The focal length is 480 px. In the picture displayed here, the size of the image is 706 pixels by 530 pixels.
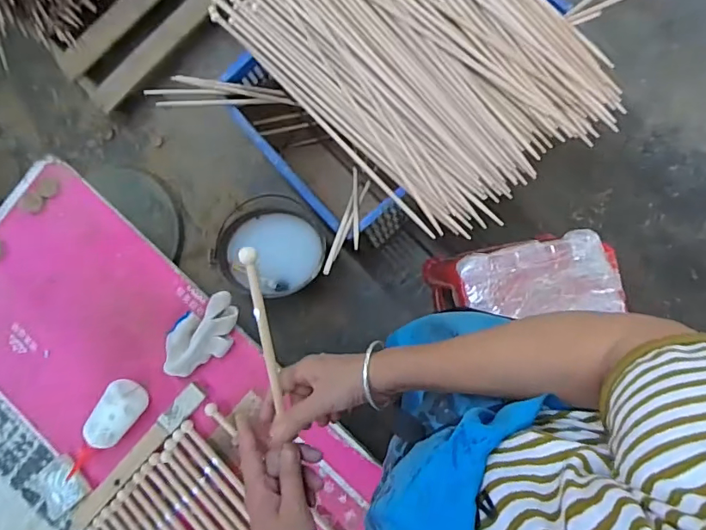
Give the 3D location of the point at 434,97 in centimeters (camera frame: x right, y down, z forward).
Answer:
(16.2, -33.1, 95.5)

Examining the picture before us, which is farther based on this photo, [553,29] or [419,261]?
[419,261]

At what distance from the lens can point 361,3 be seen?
97.6 centimetres

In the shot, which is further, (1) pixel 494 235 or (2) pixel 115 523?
(1) pixel 494 235

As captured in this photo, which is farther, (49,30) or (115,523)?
(49,30)

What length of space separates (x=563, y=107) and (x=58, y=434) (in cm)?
105.9

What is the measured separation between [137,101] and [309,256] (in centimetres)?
72.0

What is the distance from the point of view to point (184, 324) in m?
0.74

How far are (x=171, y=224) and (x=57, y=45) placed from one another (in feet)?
1.95

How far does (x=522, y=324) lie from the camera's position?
0.39 metres

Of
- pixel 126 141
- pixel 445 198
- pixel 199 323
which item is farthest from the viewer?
pixel 126 141

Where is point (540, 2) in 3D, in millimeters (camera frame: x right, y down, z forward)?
(373, -522, 958)

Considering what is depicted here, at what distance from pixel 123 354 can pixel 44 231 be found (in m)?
0.24

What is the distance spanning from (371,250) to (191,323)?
2.306ft

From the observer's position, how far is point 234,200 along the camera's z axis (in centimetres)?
144.2

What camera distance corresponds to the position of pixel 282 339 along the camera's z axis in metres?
1.19

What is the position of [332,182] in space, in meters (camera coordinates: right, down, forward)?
(-0.061, -0.242, 1.420)

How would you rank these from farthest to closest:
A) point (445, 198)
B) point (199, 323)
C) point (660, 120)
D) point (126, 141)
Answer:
point (126, 141) > point (660, 120) > point (445, 198) > point (199, 323)

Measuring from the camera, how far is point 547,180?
4.484 ft

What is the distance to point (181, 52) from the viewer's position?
56.29 inches

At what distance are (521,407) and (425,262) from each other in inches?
38.00

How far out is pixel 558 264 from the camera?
2.849 feet

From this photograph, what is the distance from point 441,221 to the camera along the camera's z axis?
953 mm
